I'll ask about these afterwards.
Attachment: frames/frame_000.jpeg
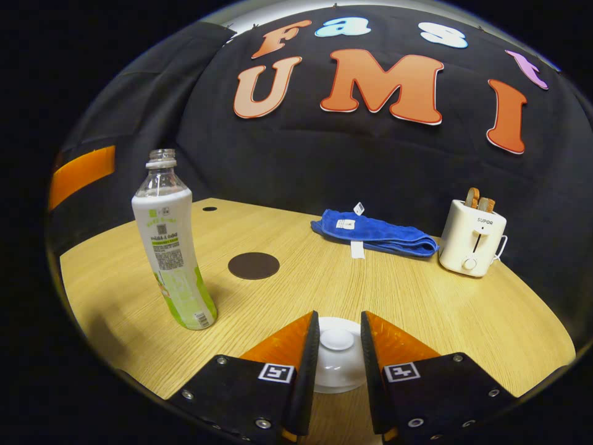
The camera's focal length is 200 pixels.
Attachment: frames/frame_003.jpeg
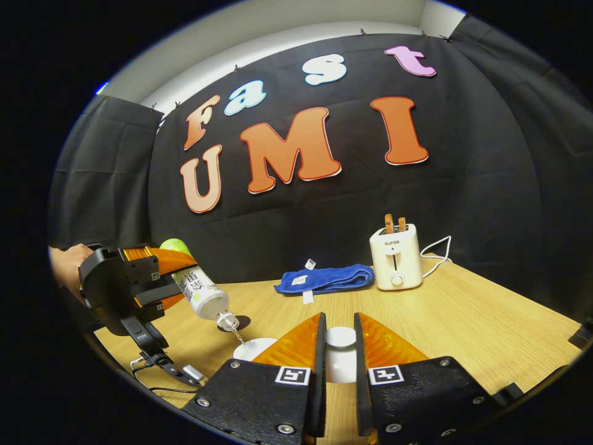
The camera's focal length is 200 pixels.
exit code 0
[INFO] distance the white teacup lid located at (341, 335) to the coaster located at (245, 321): 37.9 centimeters
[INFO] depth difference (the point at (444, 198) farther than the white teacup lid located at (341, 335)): 37.8 centimeters
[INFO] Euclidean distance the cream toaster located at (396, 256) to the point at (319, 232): 30.7 centimeters
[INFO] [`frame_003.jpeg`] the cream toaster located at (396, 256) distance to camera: 37.4 centimeters
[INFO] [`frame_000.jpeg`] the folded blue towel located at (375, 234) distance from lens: 41.7 centimeters
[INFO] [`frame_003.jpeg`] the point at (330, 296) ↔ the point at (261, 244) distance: 35.6 centimeters
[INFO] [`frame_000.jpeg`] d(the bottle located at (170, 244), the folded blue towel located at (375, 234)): 39.8 centimeters
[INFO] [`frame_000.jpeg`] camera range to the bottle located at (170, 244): 13.0 centimeters
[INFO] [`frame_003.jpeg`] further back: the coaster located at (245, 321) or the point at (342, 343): the coaster located at (245, 321)
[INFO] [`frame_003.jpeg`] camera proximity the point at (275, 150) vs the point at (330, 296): the point at (330, 296)
